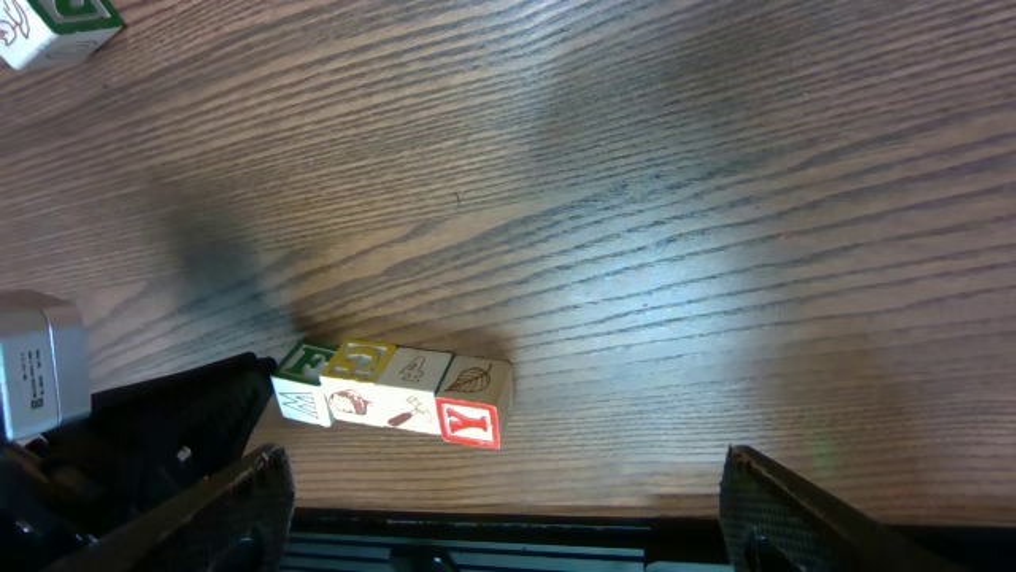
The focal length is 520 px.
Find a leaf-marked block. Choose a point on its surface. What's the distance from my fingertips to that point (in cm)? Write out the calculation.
Where the fingertips would meet: at (502, 473), depth ≈ 9.5 cm
Leaf-marked block: at (478, 386), depth ≈ 24.2 cm
Forward = object depth - fingertip depth = 24.2 - 9.5 = 14.7 cm
Right of the fingertips ≈ -1.1 cm
Down from the fingertips ≈ 1.3 cm
Total distance = √(forward² + right² + down²) = √(14.7² + (-1.1)² + 1.3²) = 14.8 cm
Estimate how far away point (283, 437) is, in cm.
34.3
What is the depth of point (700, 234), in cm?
19.5
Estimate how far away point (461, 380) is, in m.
0.245
